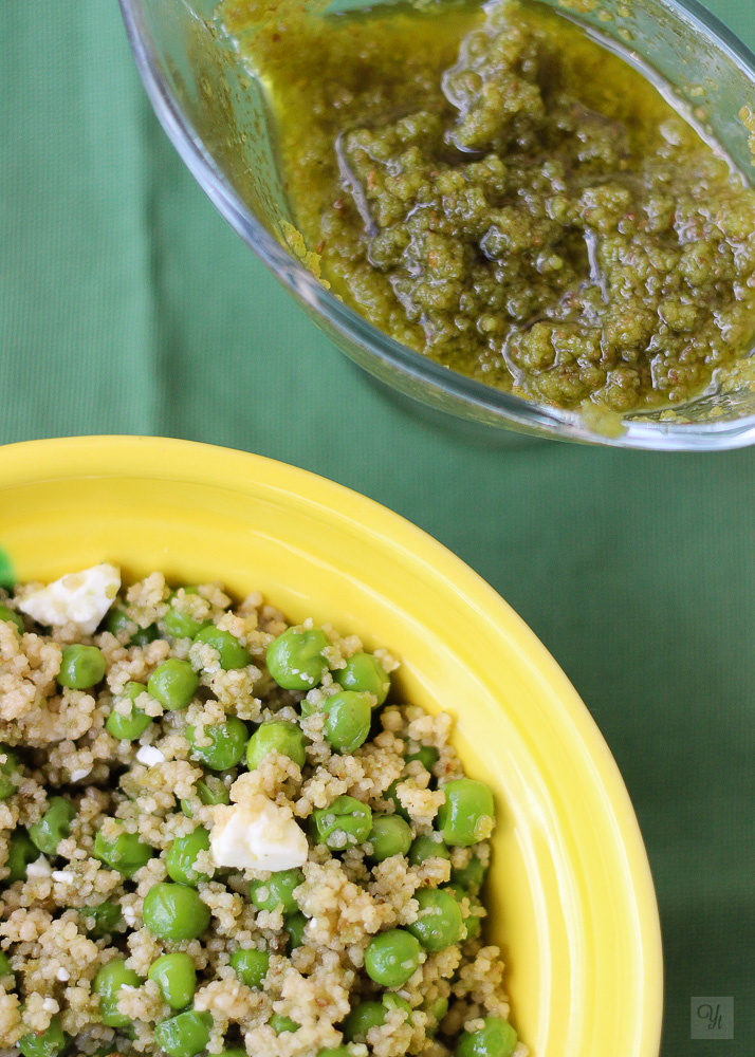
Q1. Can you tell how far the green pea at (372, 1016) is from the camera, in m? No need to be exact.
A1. roughly 0.20 metres

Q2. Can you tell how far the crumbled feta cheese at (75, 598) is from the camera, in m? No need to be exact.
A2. roughly 0.21 metres

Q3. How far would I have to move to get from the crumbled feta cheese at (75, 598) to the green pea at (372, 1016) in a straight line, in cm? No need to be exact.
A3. roughly 7 centimetres

